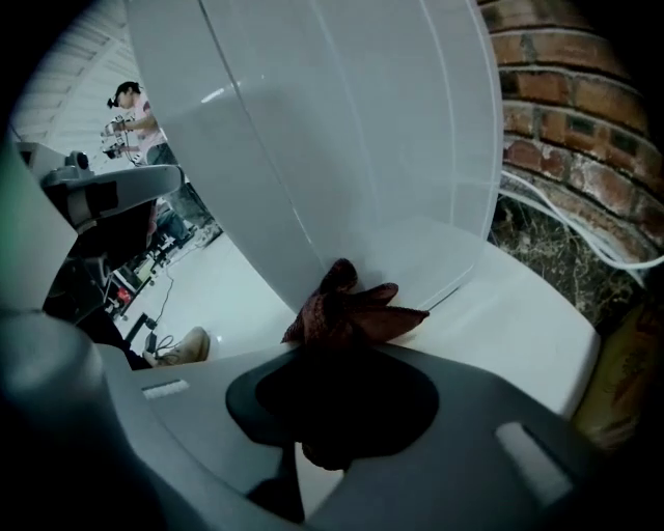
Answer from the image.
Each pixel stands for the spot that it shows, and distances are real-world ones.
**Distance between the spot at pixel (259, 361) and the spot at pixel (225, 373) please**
approximately 18mm

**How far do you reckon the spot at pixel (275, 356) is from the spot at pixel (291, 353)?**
approximately 9mm

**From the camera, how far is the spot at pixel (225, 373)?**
approximately 50mm

